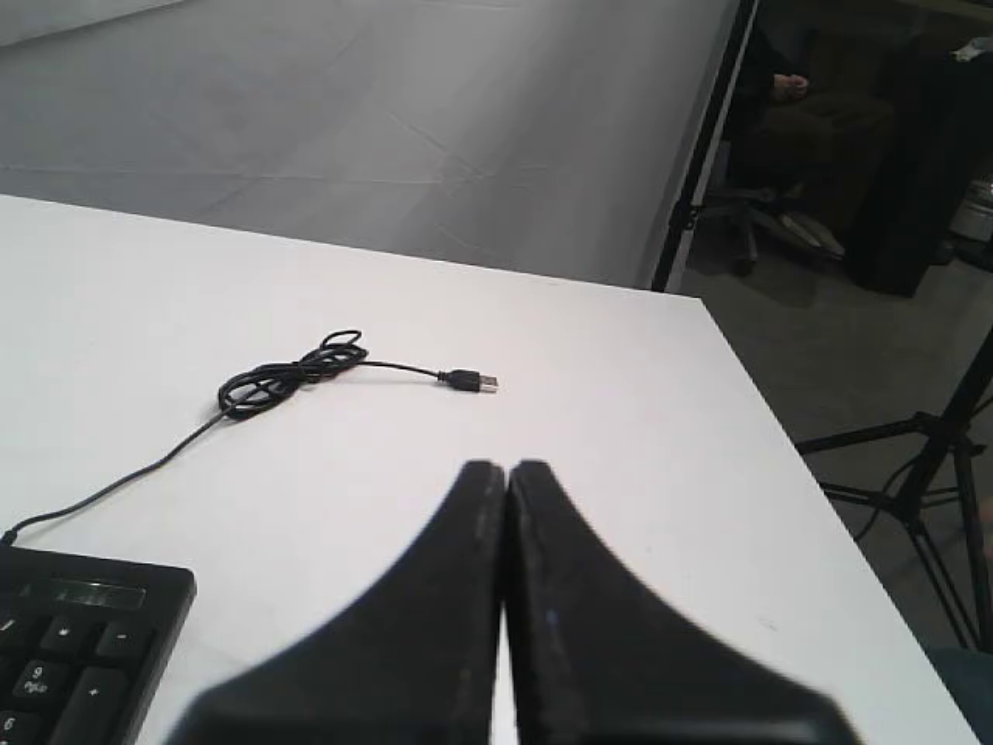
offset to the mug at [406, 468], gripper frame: no mug in view
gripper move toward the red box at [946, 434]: not in view
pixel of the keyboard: [78, 652]
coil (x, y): [280, 377]
